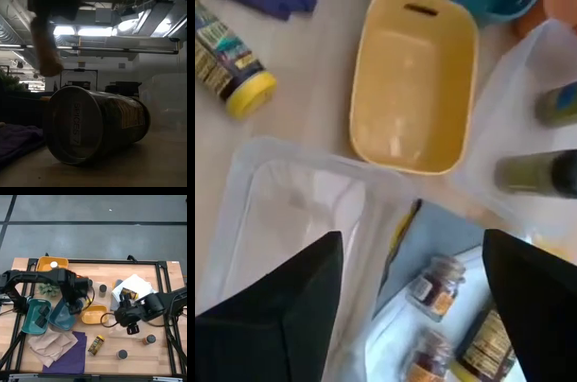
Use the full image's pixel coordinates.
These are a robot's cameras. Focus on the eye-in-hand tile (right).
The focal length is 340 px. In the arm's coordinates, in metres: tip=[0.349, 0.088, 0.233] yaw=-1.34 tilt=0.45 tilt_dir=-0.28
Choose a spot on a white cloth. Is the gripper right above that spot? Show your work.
White cloth: at (400, 308)
Where the gripper would land: (334, 215)
Offset right in the picture ≈ 0.065 m
Offset up in the picture ≈ -0.092 m
Picture right, in the arm's axes = (cos(yaw), sin(yaw)) = (cos(-1.34), sin(-1.34)) = (0.229, -0.973)
Picture up, in the arm's axes = (-sin(yaw), cos(yaw)) = (0.973, 0.229)
Move = offset right · picture right + offset up · picture up = 0.065 · (0.229, -0.973) + (-0.092) · (0.973, 0.229) = (-0.075, -0.084) m
New position = tip + move = (0.349, 0.088) + (-0.075, -0.084) = (0.274, 0.004) m
Distance to move = √((-0.075)² + (-0.084)²) = 0.113 m
Lined up (within 0.02 m)? 0.113 ≥ 0.02, so no
